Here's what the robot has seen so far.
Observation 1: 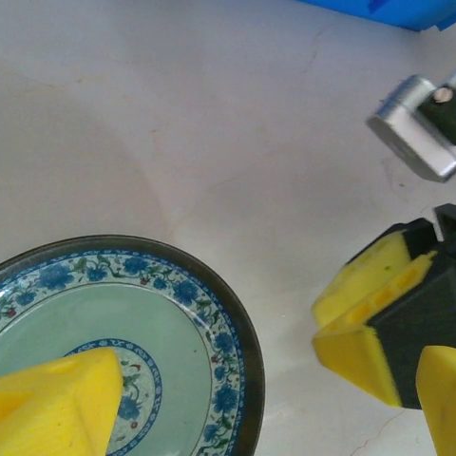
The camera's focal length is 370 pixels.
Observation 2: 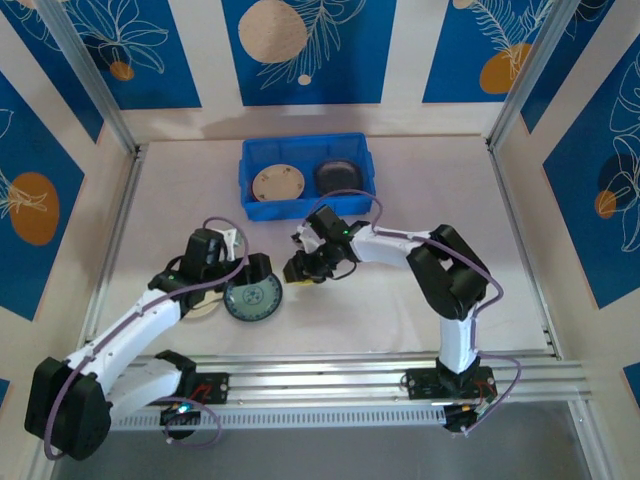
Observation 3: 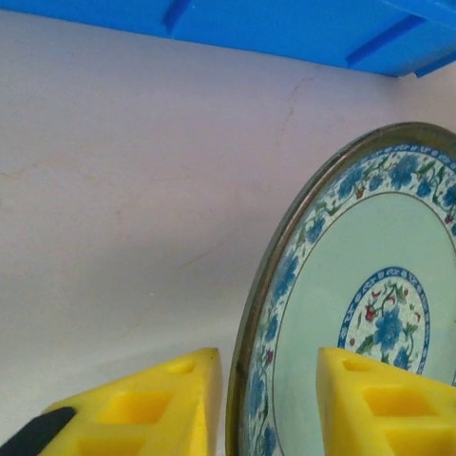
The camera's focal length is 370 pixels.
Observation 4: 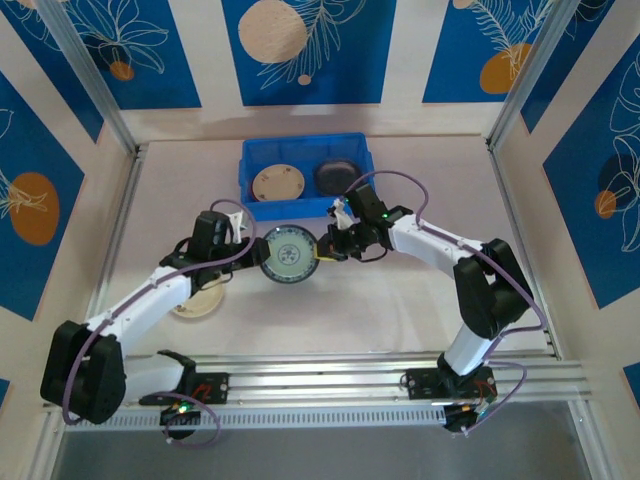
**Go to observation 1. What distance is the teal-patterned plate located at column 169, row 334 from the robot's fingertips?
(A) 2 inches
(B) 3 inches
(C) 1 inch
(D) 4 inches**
D

